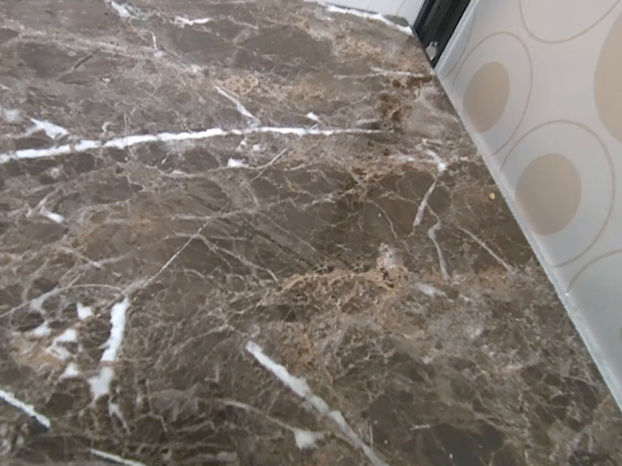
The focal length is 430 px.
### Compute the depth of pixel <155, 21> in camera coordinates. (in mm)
300 mm

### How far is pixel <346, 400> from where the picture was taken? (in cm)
18 cm

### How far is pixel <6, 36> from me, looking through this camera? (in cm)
25 cm

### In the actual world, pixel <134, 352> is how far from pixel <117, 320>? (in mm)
15 mm

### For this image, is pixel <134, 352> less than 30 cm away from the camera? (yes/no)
yes

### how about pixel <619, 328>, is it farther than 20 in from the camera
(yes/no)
no

